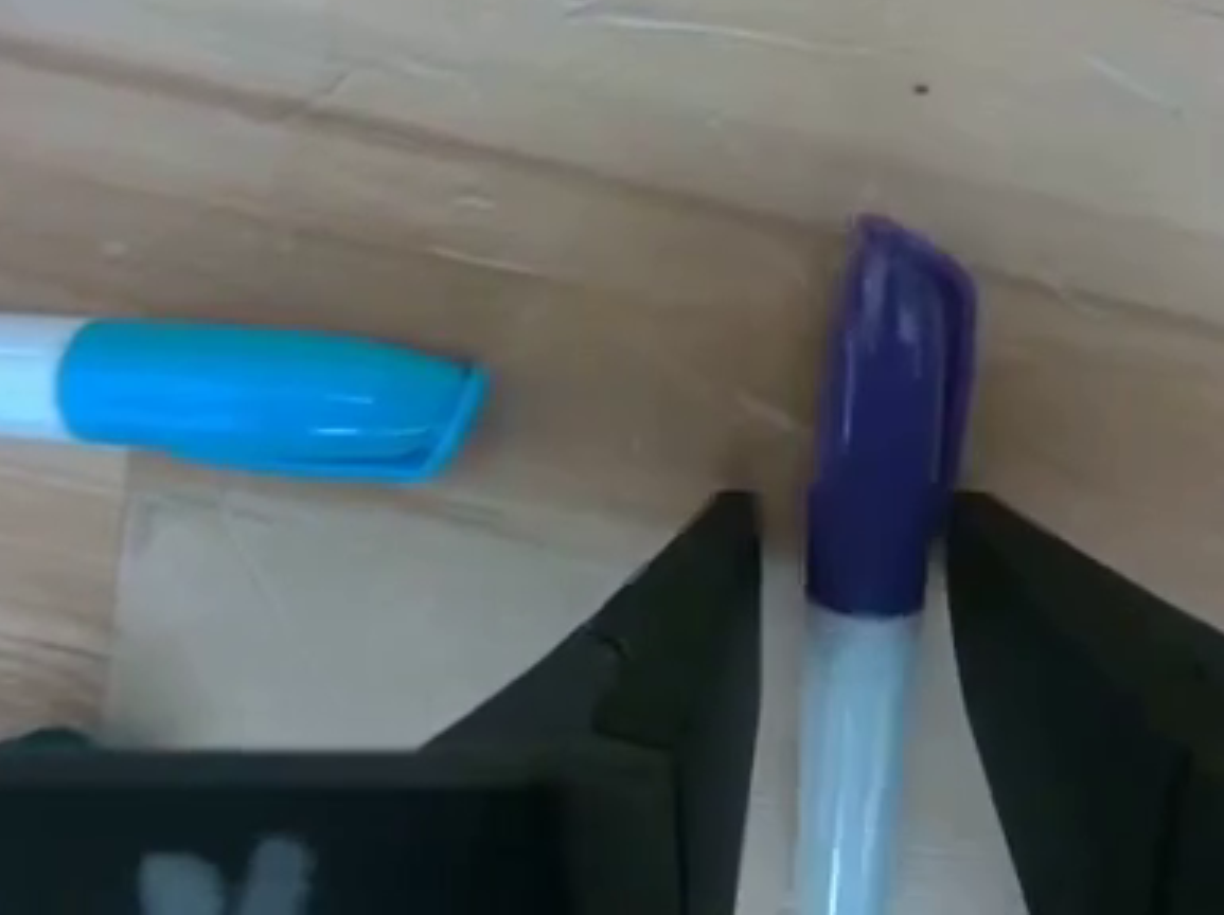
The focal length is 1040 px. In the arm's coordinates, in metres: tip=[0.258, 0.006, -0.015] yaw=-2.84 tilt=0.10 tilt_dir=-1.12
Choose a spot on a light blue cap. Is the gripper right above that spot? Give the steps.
Light blue cap: pixel (255, 386)
Going straight down, the gripper lands at: (852, 525)
Offset right in the picture ~ -0.057 m
Offset up in the picture ~ 0.018 m
Picture right, in the arm's axes = (cos(yaw), sin(yaw)) = (cos(-2.84), sin(-2.84)) = (-0.955, -0.297)
Picture up, in the arm's axes = (-sin(yaw), cos(yaw)) = (0.297, -0.955)
Move = offset right * picture right + offset up * picture up = -0.057 * (-0.955, -0.297) + 0.018 * (0.297, -0.955) = (0.060, 0.000) m
Target = tip + move = (0.258, 0.006) + (0.060, 0.000) = (0.318, 0.006) m
Distance to move = sqrt(0.060**2 + 0.000**2) = 0.060 m
Lined up (within 0.02 m)? 0.060 >= 0.02, so no
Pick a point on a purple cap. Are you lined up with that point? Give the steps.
Purple cap: pixel (885, 392)
Going straight down, the gripper lands at: (852, 525)
Offset right in the picture ~ 0.002 m
Offset up in the picture ~ 0.017 m
Picture right, in the arm's axes = (cos(yaw), sin(yaw)) = (cos(-2.84), sin(-2.84)) = (-0.955, -0.297)
Picture up, in the arm's axes = (-sin(yaw), cos(yaw)) = (0.297, -0.955)
Move = offset right * picture right + offset up * picture up = 0.002 * (-0.955, -0.297) + 0.017 * (0.297, -0.955) = (0.003, -0.017) m
Target = tip + move = (0.258, 0.006) + (0.003, -0.017) = (0.261, -0.011) m
Distance to move = sqrt(0.003**2 + (-0.017)**2) = 0.017 m
Lined up (within 0.02 m)? 0.017 < 0.02, so yes
